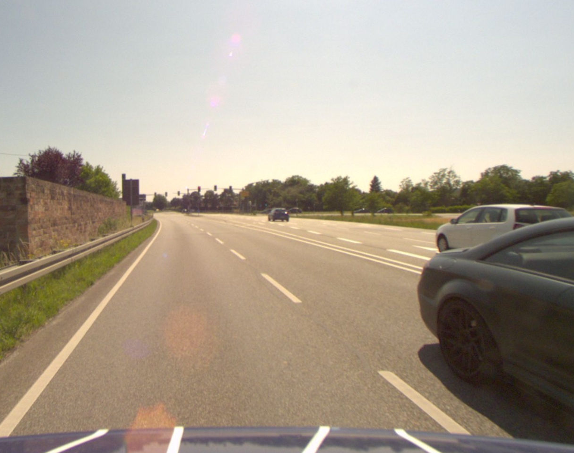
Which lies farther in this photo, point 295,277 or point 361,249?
point 361,249

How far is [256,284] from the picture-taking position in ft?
30.6

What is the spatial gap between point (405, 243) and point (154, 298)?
14.8 metres

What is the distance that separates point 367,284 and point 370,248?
7.51m

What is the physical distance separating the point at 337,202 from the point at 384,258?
2538 inches

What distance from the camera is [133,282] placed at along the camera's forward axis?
9.50 meters

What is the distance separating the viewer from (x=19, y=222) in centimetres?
840

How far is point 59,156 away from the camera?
3041 centimetres

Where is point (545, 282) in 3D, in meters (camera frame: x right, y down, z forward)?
(1.67, 0.38, 3.50)

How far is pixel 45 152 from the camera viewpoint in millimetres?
31807

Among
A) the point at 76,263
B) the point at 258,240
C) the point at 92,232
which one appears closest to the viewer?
the point at 76,263

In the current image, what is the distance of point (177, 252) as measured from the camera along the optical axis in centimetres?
1566

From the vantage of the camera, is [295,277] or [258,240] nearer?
[295,277]

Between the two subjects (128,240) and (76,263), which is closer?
(76,263)

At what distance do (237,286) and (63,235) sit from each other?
254 inches

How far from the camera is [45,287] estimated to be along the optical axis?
7428 mm

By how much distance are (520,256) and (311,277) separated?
22.2 ft

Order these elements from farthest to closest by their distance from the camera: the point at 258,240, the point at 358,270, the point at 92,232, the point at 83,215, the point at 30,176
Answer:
the point at 30,176 > the point at 258,240 > the point at 92,232 > the point at 83,215 > the point at 358,270

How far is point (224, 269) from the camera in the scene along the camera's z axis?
1176cm

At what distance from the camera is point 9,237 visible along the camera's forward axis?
27.6 ft

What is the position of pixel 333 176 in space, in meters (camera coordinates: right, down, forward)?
(6.99, -8.79, 79.48)

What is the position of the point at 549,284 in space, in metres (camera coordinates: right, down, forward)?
(1.68, 0.39, 3.47)

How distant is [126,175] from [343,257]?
3676 centimetres
